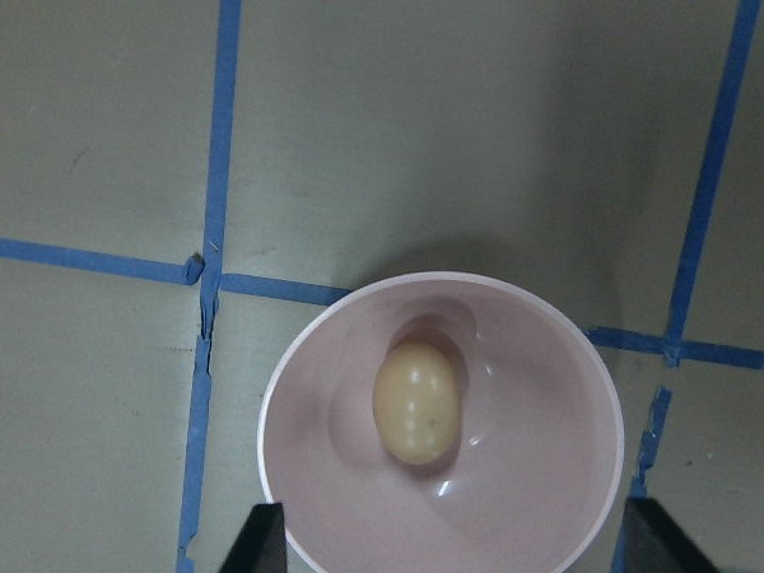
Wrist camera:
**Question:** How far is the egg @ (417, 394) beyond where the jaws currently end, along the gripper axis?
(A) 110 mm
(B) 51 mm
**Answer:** (A)

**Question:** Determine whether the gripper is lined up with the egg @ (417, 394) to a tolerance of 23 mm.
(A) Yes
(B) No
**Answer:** (A)

